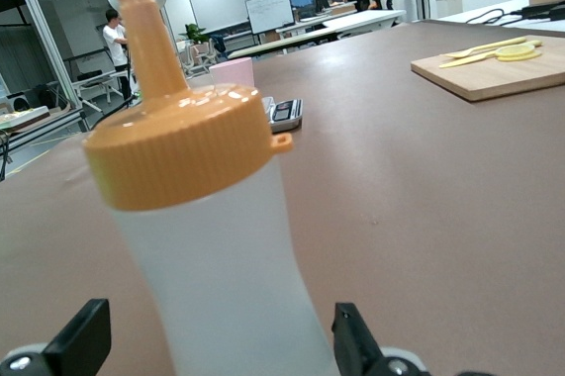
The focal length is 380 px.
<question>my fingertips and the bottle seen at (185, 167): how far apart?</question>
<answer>3.8 inches.</answer>
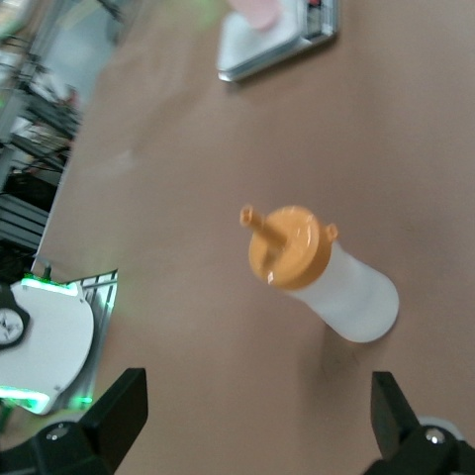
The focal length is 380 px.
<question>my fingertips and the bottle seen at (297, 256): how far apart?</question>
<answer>3.5 inches.</answer>
